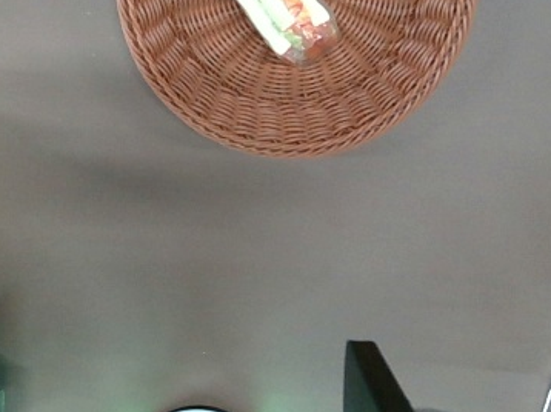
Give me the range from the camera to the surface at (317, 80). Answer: Roughly 0.554 m.
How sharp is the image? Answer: Somewhat soft and slightly blurry
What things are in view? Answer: A woven basket, a wrapped item, a grey surface, a dark angular part and a partly visible dark-rimmed pale object
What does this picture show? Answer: A round woven basket holding a small clear-wrapped item sits on a plain grey surface, with a dark angular part poking in at the bottom edge.
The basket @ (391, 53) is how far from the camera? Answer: Roughly 0.542 m.
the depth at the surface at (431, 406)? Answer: Roughly 0.743 m.
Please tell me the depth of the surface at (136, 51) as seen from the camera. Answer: Roughly 0.493 m.
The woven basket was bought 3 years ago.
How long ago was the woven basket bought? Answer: The woven basket was bought 3 years ago.
